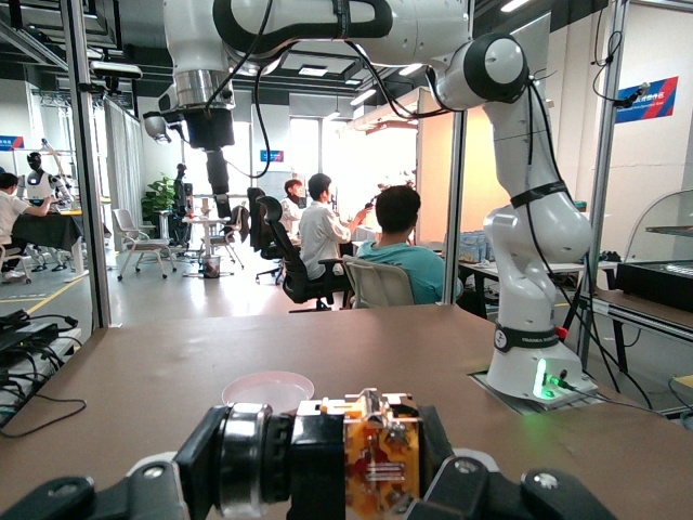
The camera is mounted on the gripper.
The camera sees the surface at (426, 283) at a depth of 184.8 cm.
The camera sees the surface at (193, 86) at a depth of 59.1 cm.
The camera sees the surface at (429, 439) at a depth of 12.9 cm.
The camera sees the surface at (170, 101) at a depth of 61.8 cm.
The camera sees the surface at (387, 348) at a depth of 114.8 cm.
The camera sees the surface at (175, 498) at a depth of 9.9 cm.
